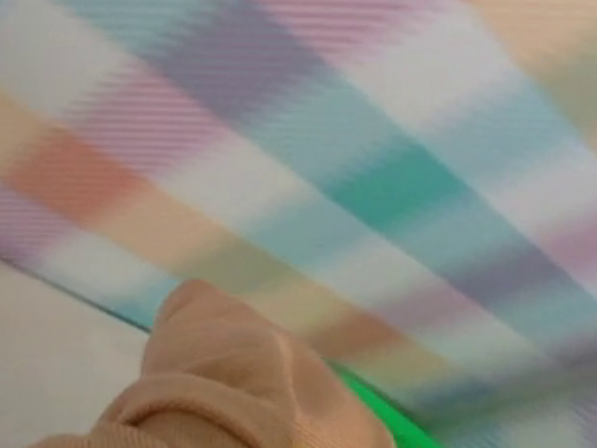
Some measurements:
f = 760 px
Prompt: the spot at pixel <136, 229> or the spot at pixel <594, 416> nearer to camera
Response: Going with the spot at pixel <136, 229>.

Prompt: How far into the scene is the spot at pixel <582, 37>, counting from the camera?
Response: Roughly 47.5 cm from the viewpoint.

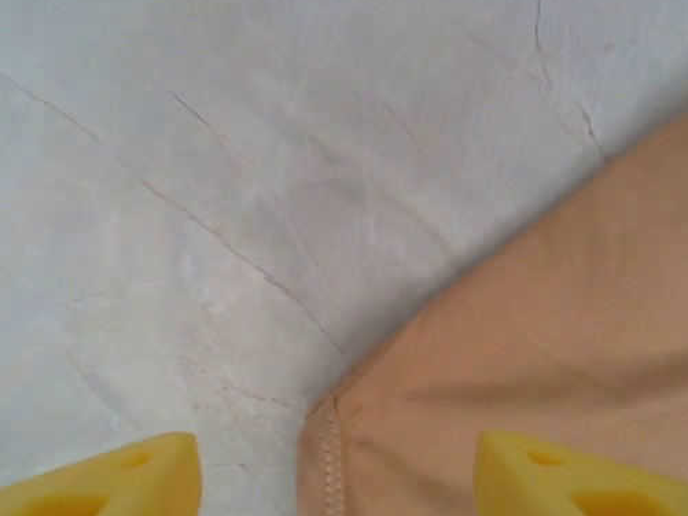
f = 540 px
Prompt: How far into the scene is the spot at pixel <625, 77>, counting from the camera?
Response: Roughly 14.0 cm from the viewpoint.

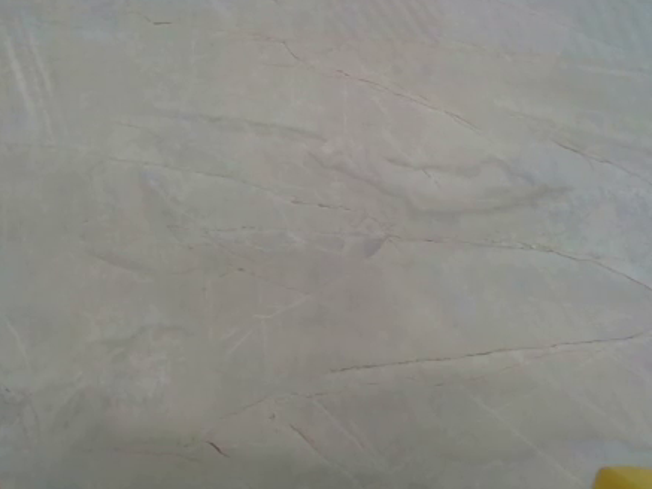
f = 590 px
Prompt: How far into the scene is the spot at pixel <333, 225>, counting from the camera?
Response: Roughly 21.3 cm from the viewpoint.

